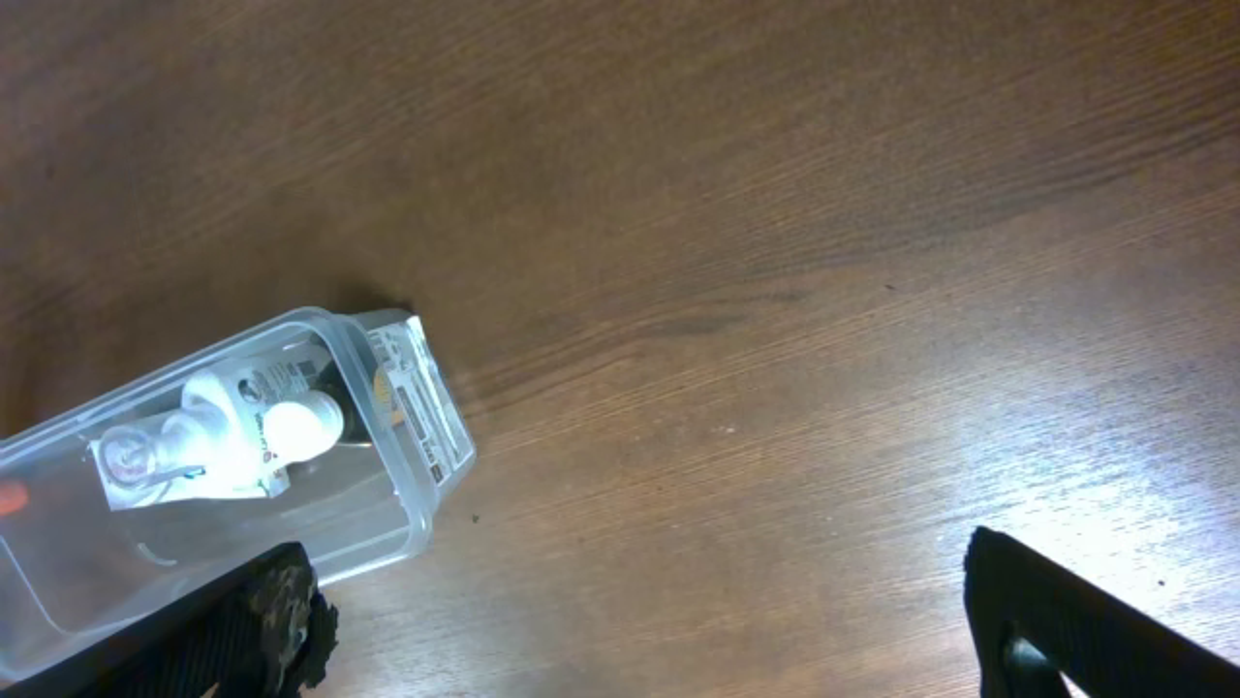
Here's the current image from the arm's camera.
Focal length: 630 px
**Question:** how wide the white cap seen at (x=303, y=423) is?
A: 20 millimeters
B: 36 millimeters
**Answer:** B

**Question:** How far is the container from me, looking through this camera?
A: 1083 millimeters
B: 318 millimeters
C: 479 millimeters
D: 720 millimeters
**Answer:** C

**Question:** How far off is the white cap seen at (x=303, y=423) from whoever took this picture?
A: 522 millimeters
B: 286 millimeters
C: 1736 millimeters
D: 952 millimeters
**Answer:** B

